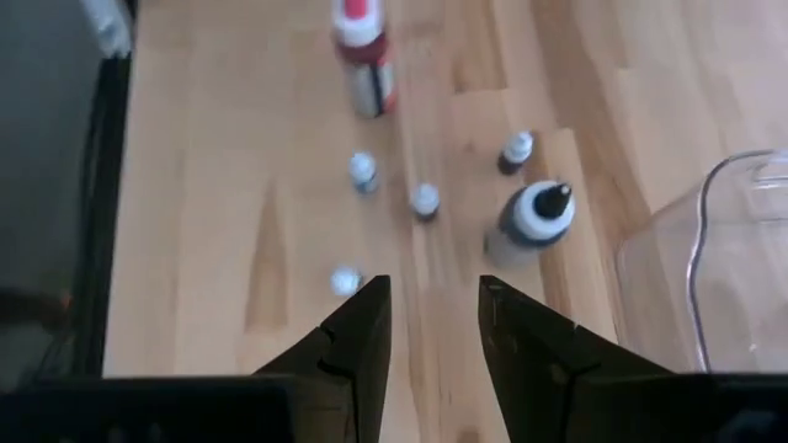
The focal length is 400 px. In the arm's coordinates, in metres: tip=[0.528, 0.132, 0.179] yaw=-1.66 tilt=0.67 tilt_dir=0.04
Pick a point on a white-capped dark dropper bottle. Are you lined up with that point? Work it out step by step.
White-capped dark dropper bottle: pixel (537, 214)
Spot straight below the gripper: (441, 325)
Gap right in the image ≈ 0.048 m
Gap up in the image ≈ 0.047 m
Image right, in the arm's axes = (cos(yaw), sin(yaw)) = (cos(-1.66), sin(-1.66)) = (-0.089, -0.996)
Image up, in the arm's axes = (-sin(yaw), cos(yaw)) = (0.996, -0.089)
Move = gap right × image right + gap up × image up = 0.048 × (-0.089, -0.996) + 0.047 × (0.996, -0.089) = (0.043, -0.052) m
Goal = tip + move = (0.528, 0.132) + (0.043, -0.052) = (0.571, 0.080) m
Distance to move = √(0.043² + (-0.052)²) = 0.067 m
Lined up (within 0.02 m)? 0.067 ≥ 0.02, so no
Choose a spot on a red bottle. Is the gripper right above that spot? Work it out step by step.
Red bottle: pixel (360, 26)
Spot straight below the gripper: (441, 325)
Gap right in the image ≈ -0.042 m
Gap up in the image ≈ 0.161 m
Image right, in the arm's axes = (cos(yaw), sin(yaw)) = (cos(-1.66), sin(-1.66)) = (-0.089, -0.996)
Image up, in the arm's axes = (-sin(yaw), cos(yaw)) = (0.996, -0.089)
Move = gap right × image right + gap up × image up = -0.042 × (-0.089, -0.996) + 0.161 × (0.996, -0.089) = (0.164, 0.028) m
Goal = tip + move = (0.528, 0.132) + (0.164, 0.028) = (0.692, 0.160) m
Distance to move = √(0.164² + 0.028²) = 0.166 m
Lined up (within 0.02 m)? 0.166 ≥ 0.02, so no
